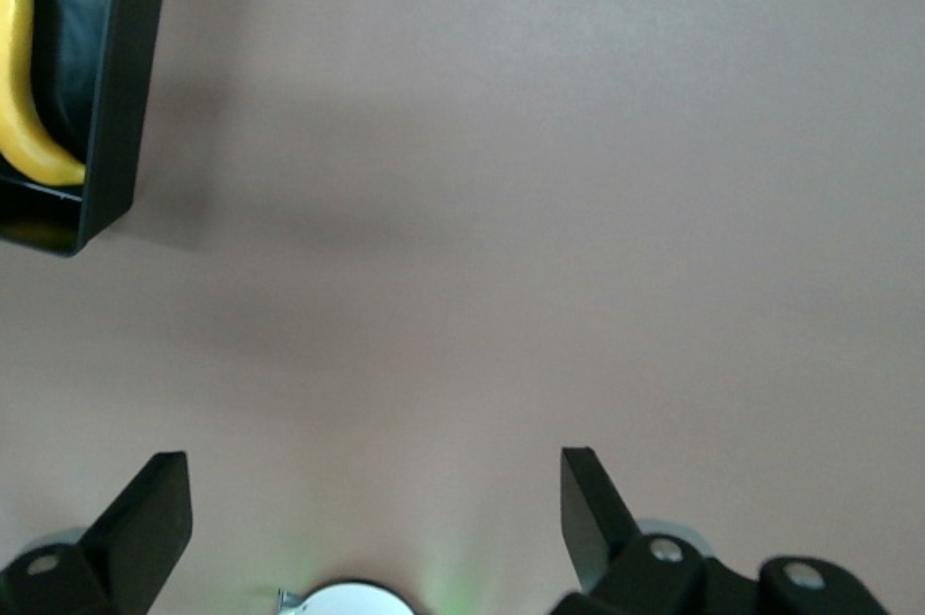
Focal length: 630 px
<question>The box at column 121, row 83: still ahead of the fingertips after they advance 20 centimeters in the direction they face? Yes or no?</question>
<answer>yes</answer>
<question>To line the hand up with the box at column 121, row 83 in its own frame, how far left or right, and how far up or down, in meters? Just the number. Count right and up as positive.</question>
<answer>(-0.220, 0.138)</answer>
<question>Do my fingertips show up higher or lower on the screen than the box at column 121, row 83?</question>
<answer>lower</answer>
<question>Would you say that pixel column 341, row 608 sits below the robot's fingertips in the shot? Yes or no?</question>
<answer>yes</answer>
